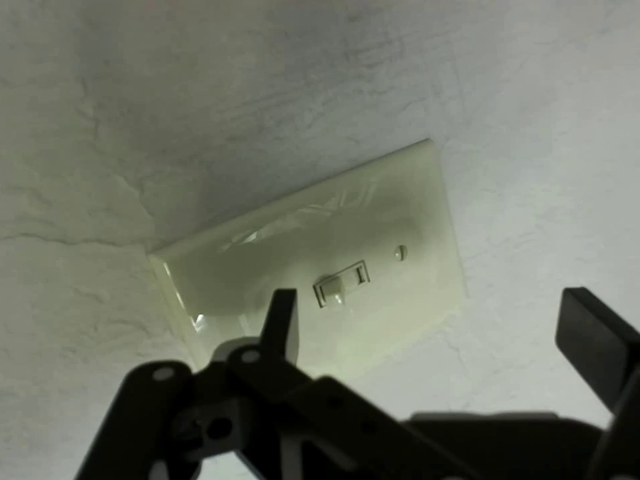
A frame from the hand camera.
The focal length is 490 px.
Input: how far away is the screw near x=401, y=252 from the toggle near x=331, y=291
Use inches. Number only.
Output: 1.4
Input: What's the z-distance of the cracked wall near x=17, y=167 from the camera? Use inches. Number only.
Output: 5.6
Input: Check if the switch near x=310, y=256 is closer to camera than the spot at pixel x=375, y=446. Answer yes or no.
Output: no
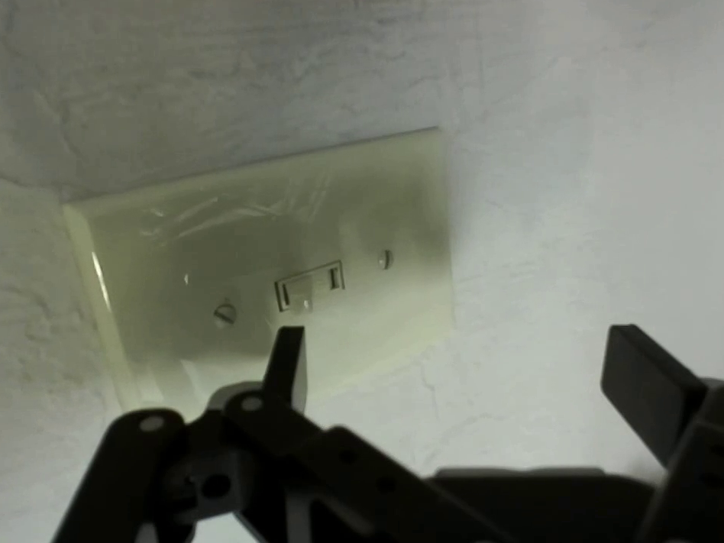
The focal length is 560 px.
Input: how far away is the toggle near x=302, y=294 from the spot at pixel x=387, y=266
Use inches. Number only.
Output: 1.4
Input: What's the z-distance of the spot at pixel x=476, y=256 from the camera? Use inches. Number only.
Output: 8.9
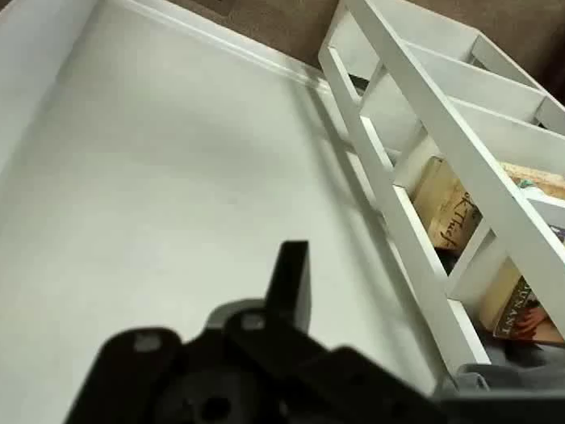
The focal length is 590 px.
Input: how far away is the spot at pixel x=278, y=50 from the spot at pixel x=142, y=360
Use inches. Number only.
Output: 49.5
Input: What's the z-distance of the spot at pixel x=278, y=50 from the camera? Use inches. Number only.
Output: 51.3
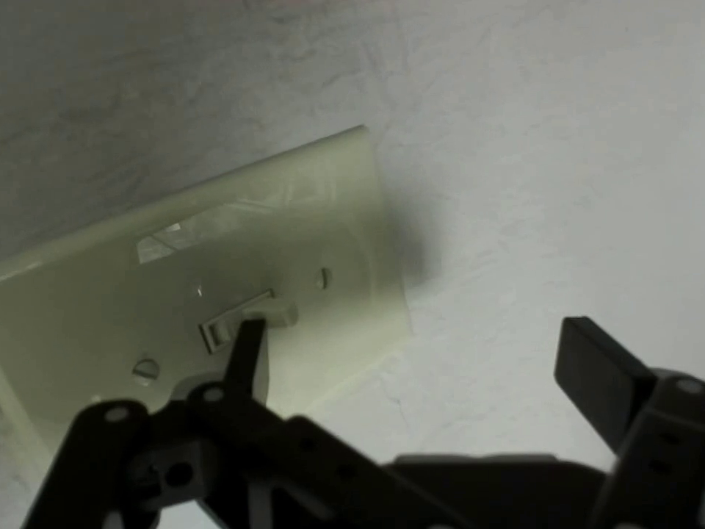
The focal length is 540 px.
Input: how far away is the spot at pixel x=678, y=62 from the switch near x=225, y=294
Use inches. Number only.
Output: 10.5
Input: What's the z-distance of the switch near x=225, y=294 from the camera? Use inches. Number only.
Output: 6.0
